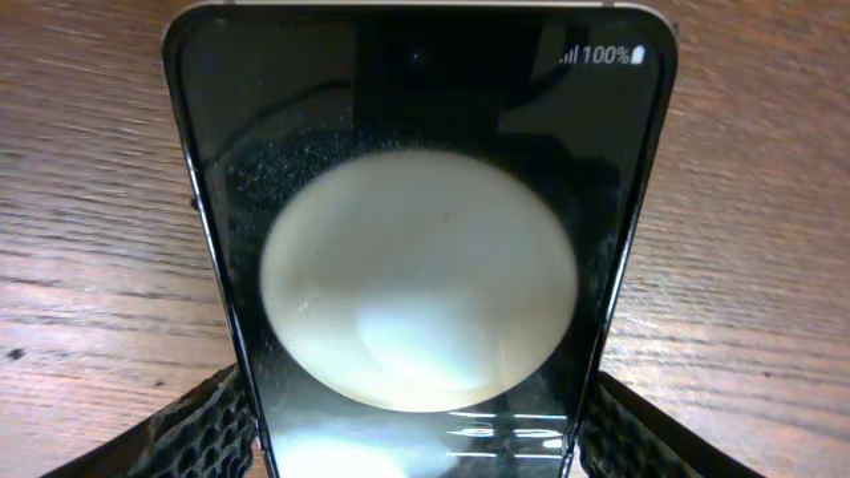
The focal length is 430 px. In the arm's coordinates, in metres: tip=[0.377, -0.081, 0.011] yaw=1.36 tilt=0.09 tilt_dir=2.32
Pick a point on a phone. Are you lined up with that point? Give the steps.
Phone: pixel (521, 85)
Spot straight below the gripper: (421, 392)
Offset right in the picture ≈ 0.014 m
Offset up in the picture ≈ 0.064 m
Picture right, in the arm's axes = (cos(yaw), sin(yaw)) = (cos(1.36), sin(1.36)) = (0.209, 0.978)
Picture up, in the arm's axes = (-sin(yaw), cos(yaw)) = (-0.978, 0.209)
Move = offset right × picture right + offset up × picture up = 0.014 × (0.209, 0.978) + 0.064 × (-0.978, 0.209) = (-0.060, 0.027) m
Target = tip + move = (0.377, -0.081) + (-0.060, 0.027) = (0.317, -0.054) m
Distance to move = √((-0.060)² + 0.027²) = 0.066 m
Lined up (within 0.02 m)? 0.066 ≥ 0.02, so no
